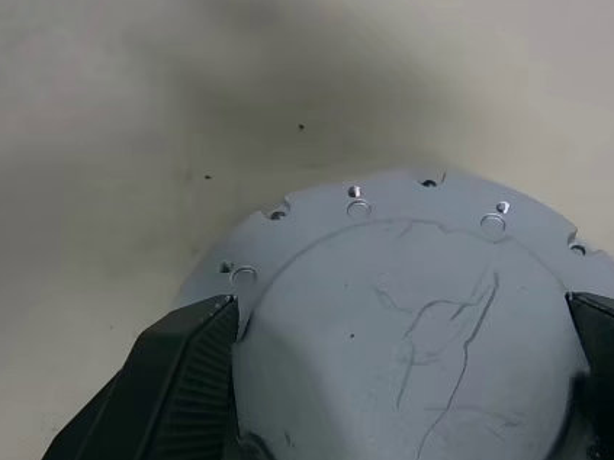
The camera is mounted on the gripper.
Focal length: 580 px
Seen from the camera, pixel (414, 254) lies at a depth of 10.2 cm.
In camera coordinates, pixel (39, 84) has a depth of 17.8 cm.
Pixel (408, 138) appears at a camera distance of 15.7 cm.
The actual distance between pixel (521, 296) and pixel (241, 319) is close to 4.8 cm.
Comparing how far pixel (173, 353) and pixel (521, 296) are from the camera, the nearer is pixel (173, 353).
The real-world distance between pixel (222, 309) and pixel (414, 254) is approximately 3.5 cm.
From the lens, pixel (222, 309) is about 9.2 cm away.
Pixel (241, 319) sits 9.9 cm from the camera.
